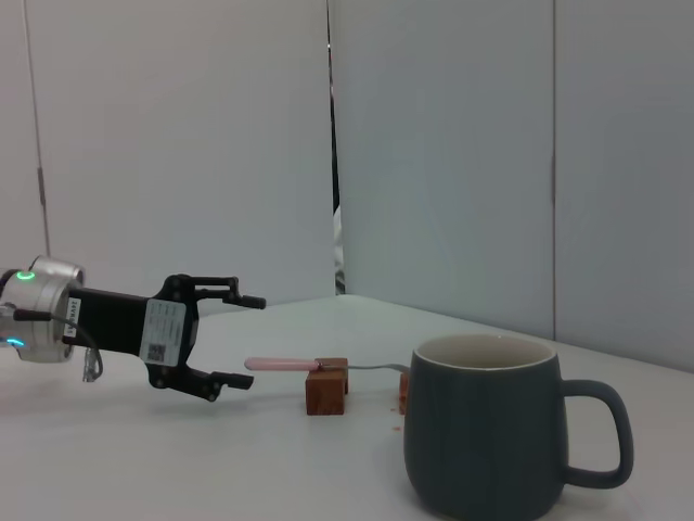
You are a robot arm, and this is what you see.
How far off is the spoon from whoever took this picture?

55.3 cm

